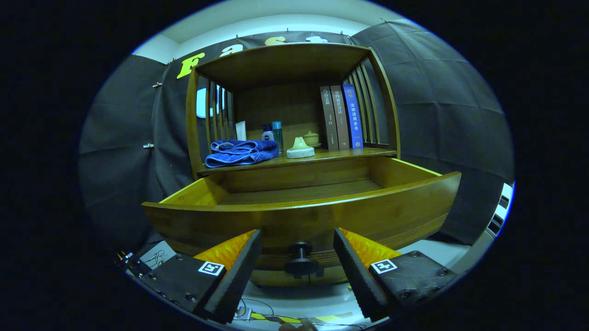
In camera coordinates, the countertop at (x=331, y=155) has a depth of 0.36m.
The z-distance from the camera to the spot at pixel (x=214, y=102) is 0.42m.
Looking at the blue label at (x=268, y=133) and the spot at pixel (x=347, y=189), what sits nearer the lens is the spot at pixel (x=347, y=189).
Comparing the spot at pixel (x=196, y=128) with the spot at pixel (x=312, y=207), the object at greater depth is the spot at pixel (x=196, y=128).
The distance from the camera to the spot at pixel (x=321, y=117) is 0.58m.
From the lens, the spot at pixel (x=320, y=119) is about 0.64m away.
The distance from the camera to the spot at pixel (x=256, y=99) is 0.61m.
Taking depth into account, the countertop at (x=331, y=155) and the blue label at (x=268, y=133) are 0.34m apart.
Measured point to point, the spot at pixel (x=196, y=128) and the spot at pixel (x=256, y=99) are 0.39m apart.
